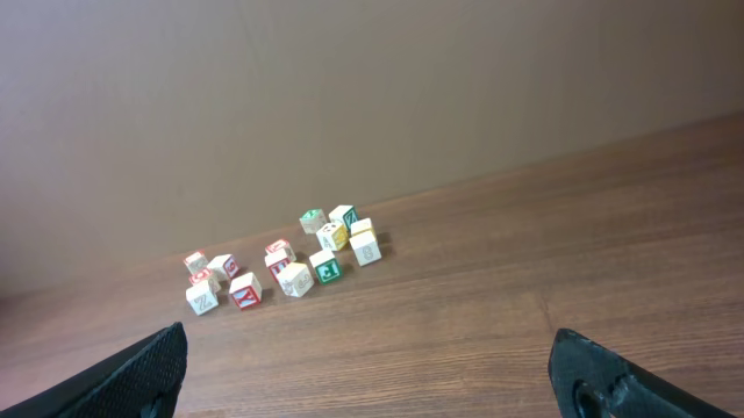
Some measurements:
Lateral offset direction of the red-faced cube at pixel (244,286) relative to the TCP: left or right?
left

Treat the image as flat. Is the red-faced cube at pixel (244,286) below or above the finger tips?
above

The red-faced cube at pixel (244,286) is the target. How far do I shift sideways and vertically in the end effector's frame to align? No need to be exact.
left by 16 centimeters / down by 22 centimeters

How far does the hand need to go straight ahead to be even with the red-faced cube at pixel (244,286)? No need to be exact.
approximately 32 centimeters

